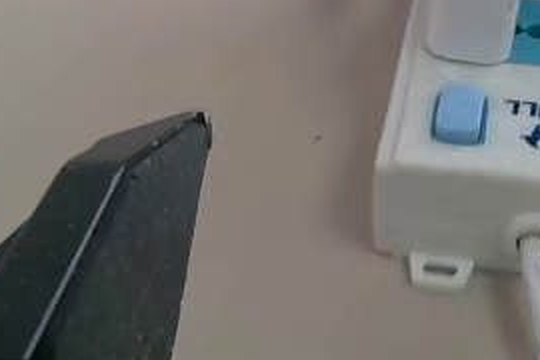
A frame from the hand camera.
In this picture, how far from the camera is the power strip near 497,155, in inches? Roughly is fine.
I'd estimate 7 inches.

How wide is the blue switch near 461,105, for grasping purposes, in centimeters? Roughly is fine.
Somewhere near 1 centimeter.

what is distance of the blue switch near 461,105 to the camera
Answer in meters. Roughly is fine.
That's 0.19 meters.

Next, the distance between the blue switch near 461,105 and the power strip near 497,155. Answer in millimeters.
I'd say 15 millimeters.

